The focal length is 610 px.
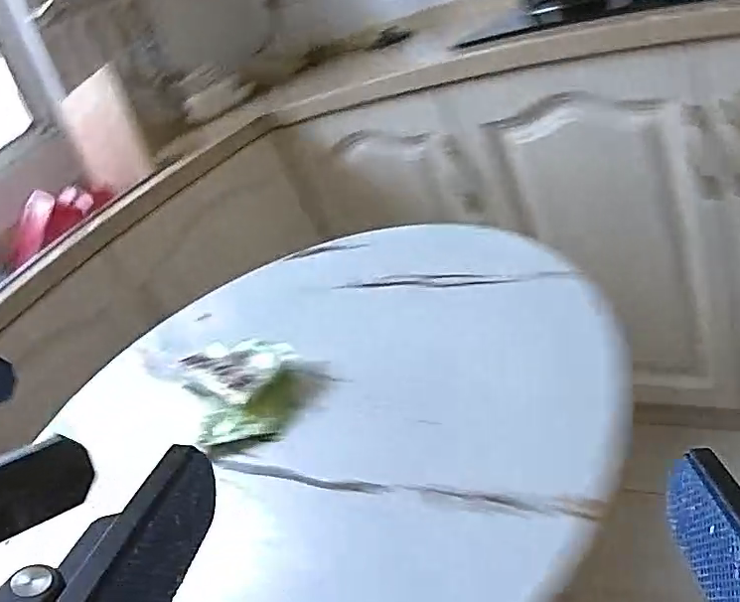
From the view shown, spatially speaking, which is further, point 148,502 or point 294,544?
point 294,544

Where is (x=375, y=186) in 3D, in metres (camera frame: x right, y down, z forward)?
(0.009, -0.213, 1.126)

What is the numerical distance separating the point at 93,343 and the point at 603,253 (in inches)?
33.37

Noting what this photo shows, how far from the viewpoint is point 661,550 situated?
90.7 centimetres

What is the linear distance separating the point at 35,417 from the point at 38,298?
7.41 inches

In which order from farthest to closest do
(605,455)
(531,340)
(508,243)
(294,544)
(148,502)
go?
(508,243) → (531,340) → (294,544) → (605,455) → (148,502)

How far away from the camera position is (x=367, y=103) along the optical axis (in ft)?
3.34

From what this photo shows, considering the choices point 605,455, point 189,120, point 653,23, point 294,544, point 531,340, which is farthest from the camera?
point 189,120

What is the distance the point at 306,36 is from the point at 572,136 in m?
1.09

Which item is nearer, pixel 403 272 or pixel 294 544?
pixel 294 544

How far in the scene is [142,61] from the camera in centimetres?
150.2

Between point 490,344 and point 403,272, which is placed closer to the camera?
point 490,344

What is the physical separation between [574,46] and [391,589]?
0.73m

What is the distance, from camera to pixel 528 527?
273 millimetres

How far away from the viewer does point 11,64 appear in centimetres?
130.4

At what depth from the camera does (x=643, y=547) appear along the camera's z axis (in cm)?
92.8

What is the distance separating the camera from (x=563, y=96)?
2.648ft

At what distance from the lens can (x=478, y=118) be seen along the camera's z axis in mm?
912

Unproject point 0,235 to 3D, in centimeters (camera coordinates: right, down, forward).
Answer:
(-87.2, -14.5, 124.2)

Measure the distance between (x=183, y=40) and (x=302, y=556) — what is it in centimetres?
162.3

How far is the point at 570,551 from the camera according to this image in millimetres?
249

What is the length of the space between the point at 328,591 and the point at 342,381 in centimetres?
18.3

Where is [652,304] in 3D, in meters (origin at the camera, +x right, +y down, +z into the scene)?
(0.466, 0.007, 0.939)
